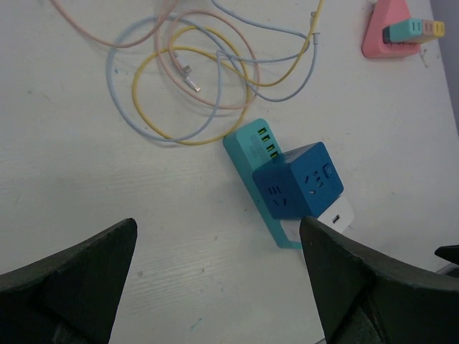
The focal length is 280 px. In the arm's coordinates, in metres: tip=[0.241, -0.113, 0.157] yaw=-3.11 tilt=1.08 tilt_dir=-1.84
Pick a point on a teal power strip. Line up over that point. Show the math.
Teal power strip: pixel (251, 146)
Where the gripper would land: (151, 219)
Error right in the image ≈ 0.099 m
Error up in the image ≈ 0.080 m
Image right, in the arm's axes = (cos(yaw), sin(yaw)) = (cos(-3.11), sin(-3.11)) = (-1.000, -0.032)
Image up, in the arm's axes = (-sin(yaw), cos(yaw)) = (0.032, -1.000)
Move = error right × image right + error up × image up = 0.099 × (-1.000, -0.032) + 0.080 × (0.032, -1.000) = (-0.096, -0.083) m
Target = tip + move = (0.241, -0.113) + (-0.096, -0.083) = (0.145, -0.196) m
Distance to move = √((-0.096)² + (-0.083)²) = 0.127 m
Lined up to begin with (within 0.02 m)? 0.127 ≥ 0.02, so no
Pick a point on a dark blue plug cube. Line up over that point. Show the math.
Dark blue plug cube: pixel (298, 184)
Where the gripper would land: (151, 219)
Error right in the image ≈ 0.109 m
Error up in the image ≈ 0.032 m
Image right, in the arm's axes = (cos(yaw), sin(yaw)) = (cos(-3.11), sin(-3.11)) = (-1.000, -0.032)
Image up, in the arm's axes = (-sin(yaw), cos(yaw)) = (0.032, -1.000)
Move = error right × image right + error up × image up = 0.109 × (-1.000, -0.032) + 0.032 × (0.032, -1.000) = (-0.108, -0.035) m
Target = tip + move = (0.241, -0.113) + (-0.108, -0.035) = (0.133, -0.148) m
Distance to move = √((-0.108)² + (-0.035)²) = 0.114 m
Lined up to begin with (within 0.02 m)? 0.114 ≥ 0.02, so no
